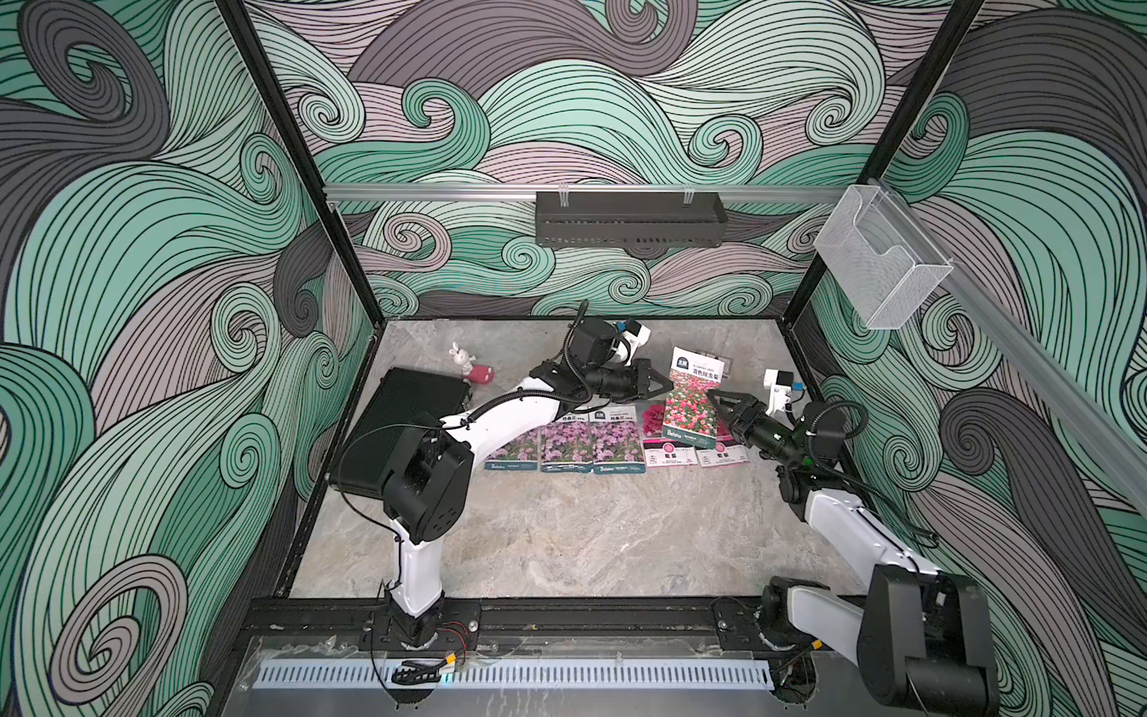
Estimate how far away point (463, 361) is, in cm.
105.2
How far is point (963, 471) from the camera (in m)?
0.744
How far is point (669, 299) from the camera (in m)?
1.237
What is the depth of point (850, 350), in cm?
102.4
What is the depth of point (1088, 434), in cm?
53.7
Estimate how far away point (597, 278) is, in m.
1.185
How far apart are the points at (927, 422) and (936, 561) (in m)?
0.253
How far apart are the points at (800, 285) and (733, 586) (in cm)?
79.6
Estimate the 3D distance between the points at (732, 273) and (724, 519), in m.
0.635
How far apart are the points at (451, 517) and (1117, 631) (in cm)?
83.2
